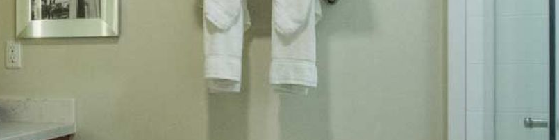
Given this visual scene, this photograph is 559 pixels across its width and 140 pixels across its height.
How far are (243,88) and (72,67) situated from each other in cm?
60

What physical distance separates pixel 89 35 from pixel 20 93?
34 centimetres

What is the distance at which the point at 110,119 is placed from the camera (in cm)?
221

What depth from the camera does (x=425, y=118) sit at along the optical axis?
2108mm

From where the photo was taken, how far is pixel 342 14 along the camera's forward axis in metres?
2.12

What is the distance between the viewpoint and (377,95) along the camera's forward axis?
6.96 ft

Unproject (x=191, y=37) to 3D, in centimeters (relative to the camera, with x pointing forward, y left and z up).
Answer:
(217, 29, 11)

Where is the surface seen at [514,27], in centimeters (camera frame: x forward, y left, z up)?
(159, -49, 9)

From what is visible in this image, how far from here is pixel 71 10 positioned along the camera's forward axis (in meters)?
2.21

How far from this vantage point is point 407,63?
2112 millimetres

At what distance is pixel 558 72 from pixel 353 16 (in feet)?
3.07

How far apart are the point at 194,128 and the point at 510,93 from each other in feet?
3.14

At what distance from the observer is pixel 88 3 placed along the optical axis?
2.20m

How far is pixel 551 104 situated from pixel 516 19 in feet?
1.09

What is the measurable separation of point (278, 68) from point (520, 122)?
0.66m

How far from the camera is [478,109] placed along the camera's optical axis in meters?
1.99

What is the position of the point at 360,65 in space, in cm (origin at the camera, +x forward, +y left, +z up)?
(213, -23, 1)

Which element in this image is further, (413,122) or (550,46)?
(413,122)

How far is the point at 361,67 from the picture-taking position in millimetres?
2125
